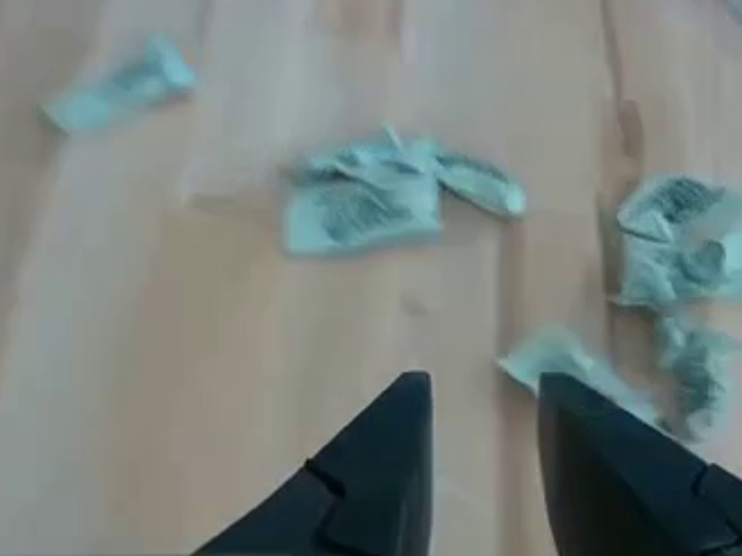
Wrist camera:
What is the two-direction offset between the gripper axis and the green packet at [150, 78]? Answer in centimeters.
Left by 12.7 centimeters, up by 2.9 centimeters
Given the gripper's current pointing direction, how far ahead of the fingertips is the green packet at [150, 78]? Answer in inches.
Roughly 8.7 inches
